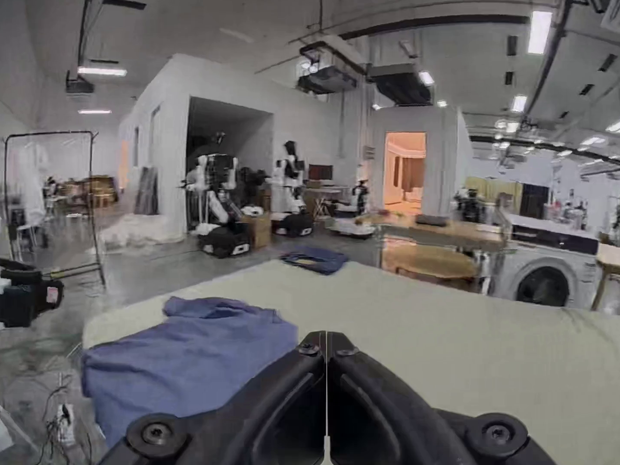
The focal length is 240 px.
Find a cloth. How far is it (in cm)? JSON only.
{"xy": [324, 261], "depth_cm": 108.5}
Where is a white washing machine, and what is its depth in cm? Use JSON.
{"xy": [531, 266], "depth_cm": 100.0}
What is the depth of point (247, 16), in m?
3.91
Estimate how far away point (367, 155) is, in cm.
623.9
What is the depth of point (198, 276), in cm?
219.4
